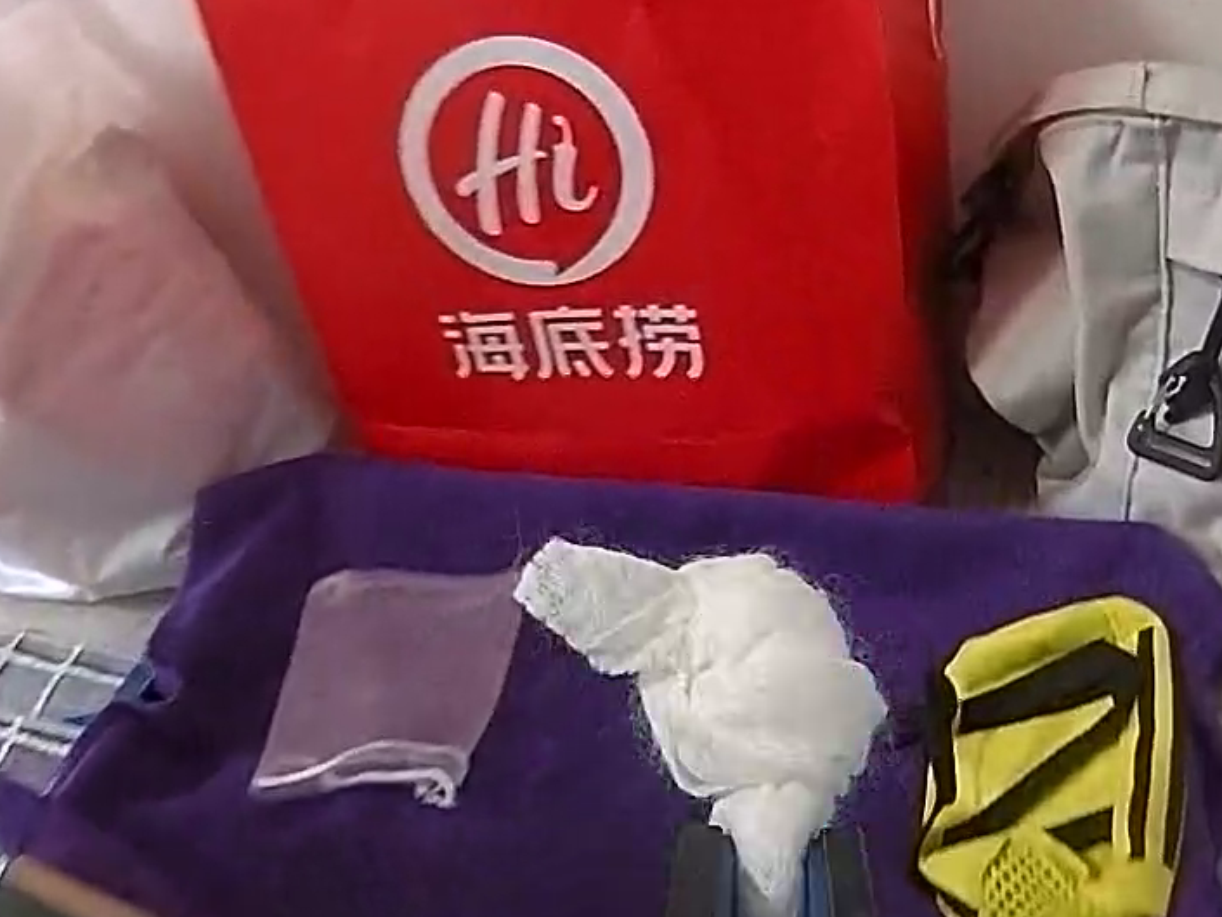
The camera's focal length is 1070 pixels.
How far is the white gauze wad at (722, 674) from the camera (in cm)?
13.2
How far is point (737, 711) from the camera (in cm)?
12.2
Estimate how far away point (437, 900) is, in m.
0.289
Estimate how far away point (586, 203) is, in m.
0.308
